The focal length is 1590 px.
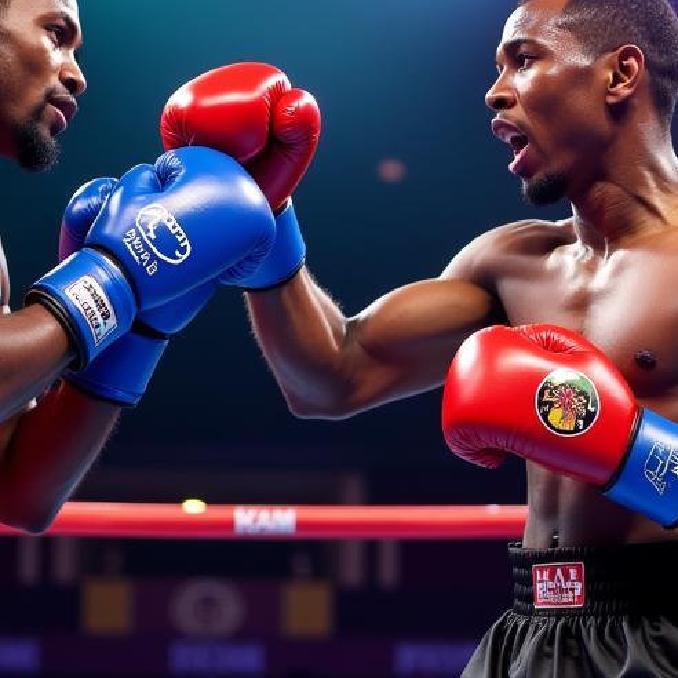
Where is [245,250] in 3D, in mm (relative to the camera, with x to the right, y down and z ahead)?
(-131, -126, 2244)

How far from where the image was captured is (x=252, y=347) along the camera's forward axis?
10917 mm

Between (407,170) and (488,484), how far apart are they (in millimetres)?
3010

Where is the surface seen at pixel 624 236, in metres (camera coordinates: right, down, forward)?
(0.44, -0.16, 2.47)

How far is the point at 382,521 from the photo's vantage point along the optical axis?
9.28 feet

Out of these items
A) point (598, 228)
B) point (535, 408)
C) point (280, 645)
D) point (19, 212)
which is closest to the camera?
point (535, 408)

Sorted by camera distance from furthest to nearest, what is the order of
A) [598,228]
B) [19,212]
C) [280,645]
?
1. [280,645]
2. [19,212]
3. [598,228]

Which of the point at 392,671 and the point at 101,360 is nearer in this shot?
the point at 101,360

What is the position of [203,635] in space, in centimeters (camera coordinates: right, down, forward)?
(-95, 208, 1123)

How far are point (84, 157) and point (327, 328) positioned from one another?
21.6 ft

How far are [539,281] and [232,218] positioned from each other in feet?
1.95

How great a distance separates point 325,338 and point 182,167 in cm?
49

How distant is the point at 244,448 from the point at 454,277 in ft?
30.3

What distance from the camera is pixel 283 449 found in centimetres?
1190

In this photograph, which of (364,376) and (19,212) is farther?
(19,212)

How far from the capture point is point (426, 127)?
9.07 metres

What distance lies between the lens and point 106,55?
835 cm

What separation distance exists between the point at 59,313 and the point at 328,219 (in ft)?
26.7

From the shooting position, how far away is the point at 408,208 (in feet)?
32.8

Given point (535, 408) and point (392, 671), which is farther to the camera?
point (392, 671)

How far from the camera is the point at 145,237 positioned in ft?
6.94

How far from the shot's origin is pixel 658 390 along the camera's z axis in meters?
2.28

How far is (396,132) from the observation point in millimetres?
9113
